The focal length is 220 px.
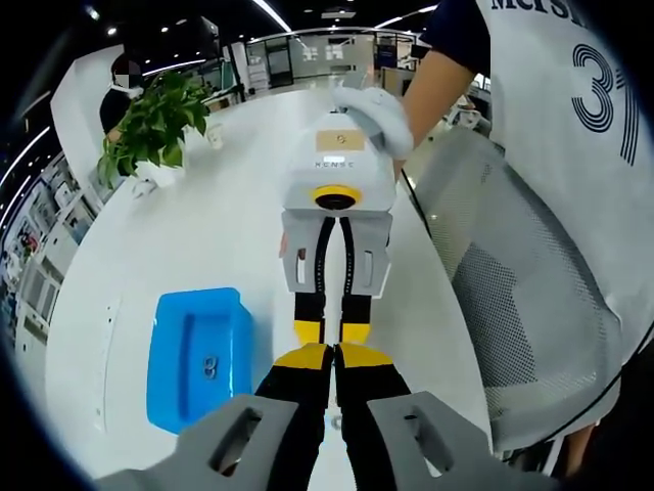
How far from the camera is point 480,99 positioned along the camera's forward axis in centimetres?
229.8

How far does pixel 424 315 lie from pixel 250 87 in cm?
727.2

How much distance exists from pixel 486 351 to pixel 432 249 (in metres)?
0.168

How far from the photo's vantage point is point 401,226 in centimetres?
32.5

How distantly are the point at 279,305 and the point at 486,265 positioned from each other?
11.25 inches

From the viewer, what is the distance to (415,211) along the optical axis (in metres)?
0.345

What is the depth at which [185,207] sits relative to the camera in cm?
41.9

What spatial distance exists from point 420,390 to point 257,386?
0.574ft

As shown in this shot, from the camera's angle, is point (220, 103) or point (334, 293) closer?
point (334, 293)

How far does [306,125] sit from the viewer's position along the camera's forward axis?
67.2cm

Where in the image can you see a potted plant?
(154,123)

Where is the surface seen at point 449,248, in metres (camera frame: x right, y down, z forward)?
(0.187, 0.001, 0.304)

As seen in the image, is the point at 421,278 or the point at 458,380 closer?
the point at 458,380

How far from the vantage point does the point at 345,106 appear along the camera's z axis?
0.369ft

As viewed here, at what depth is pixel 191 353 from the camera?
0.210 meters

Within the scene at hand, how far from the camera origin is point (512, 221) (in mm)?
209

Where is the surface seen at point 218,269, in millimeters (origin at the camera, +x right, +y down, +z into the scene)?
(-171, 34, 297)

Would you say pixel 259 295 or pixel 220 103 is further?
pixel 220 103
